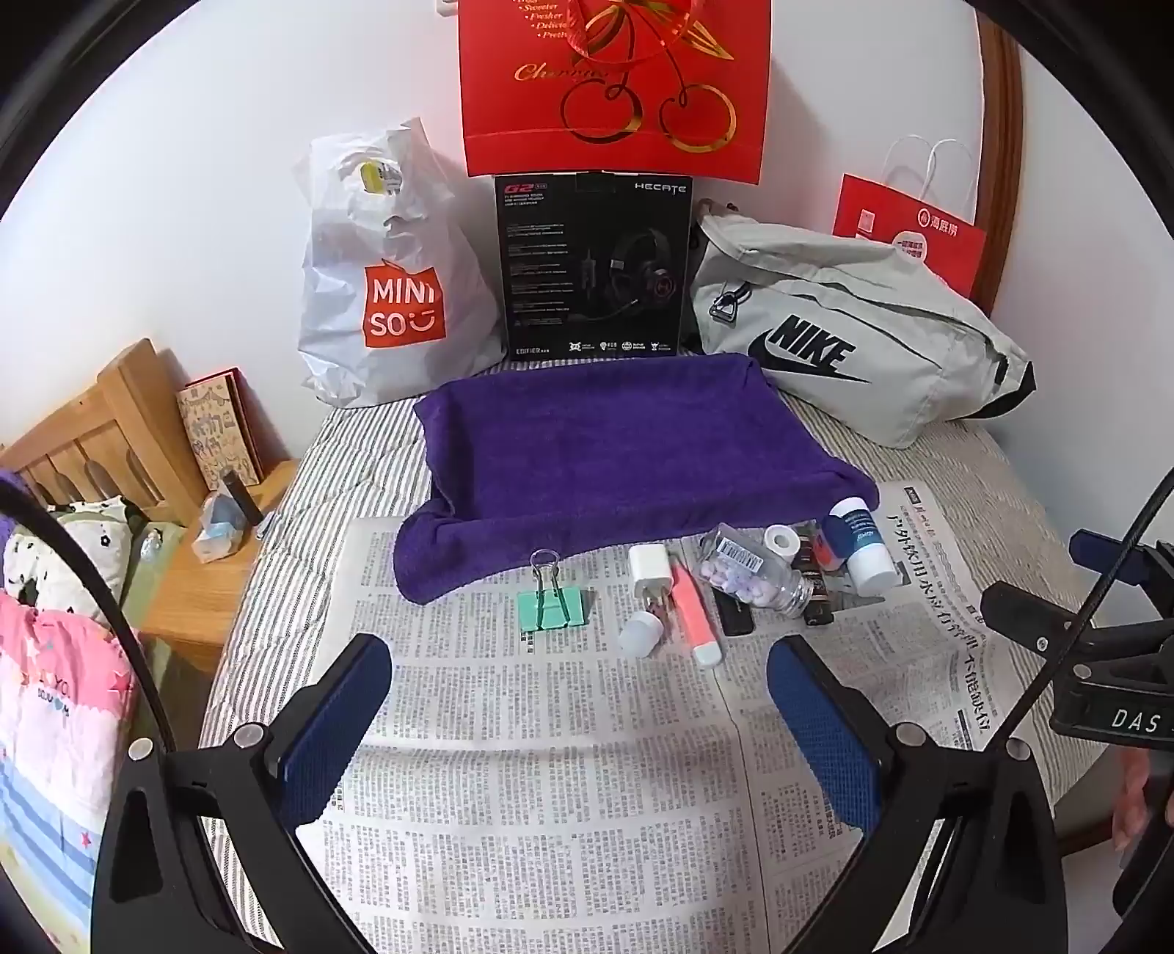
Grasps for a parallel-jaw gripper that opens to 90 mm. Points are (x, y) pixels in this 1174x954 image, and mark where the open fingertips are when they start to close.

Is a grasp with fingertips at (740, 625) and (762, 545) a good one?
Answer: Yes

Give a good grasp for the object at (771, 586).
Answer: [[690, 565], [815, 598]]

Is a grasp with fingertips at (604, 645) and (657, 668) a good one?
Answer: No

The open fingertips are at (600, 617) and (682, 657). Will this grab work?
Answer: Yes

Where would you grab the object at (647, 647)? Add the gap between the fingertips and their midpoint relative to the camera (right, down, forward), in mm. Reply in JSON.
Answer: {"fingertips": [[604, 633], [677, 644]], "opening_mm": 47, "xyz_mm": [38, 81, 272]}

